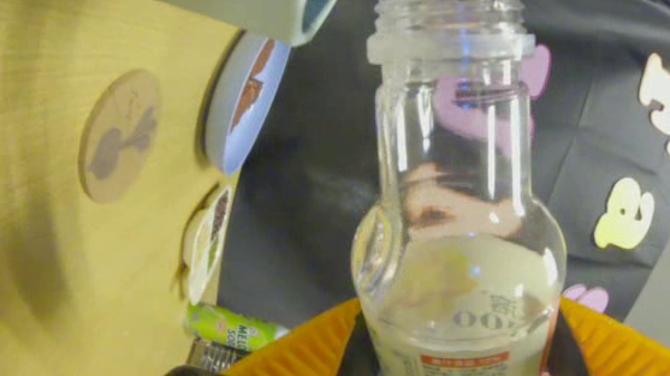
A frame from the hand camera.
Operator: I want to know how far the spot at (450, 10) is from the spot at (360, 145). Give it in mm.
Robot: 792 mm
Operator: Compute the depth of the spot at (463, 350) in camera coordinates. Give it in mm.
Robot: 94 mm
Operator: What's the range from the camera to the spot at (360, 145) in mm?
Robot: 868 mm
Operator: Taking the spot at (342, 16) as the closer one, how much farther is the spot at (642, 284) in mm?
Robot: 251 mm
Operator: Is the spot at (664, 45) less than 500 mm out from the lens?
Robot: nope
